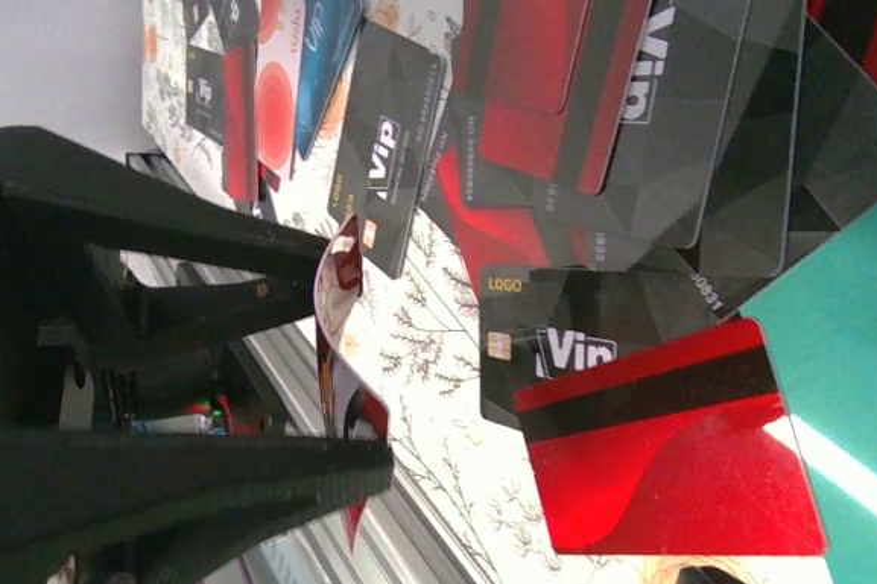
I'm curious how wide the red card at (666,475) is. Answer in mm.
54 millimetres.
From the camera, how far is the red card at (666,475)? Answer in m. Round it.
0.17 metres.
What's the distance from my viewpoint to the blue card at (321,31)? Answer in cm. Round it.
29 centimetres.
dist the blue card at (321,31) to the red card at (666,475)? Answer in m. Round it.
0.24 metres.
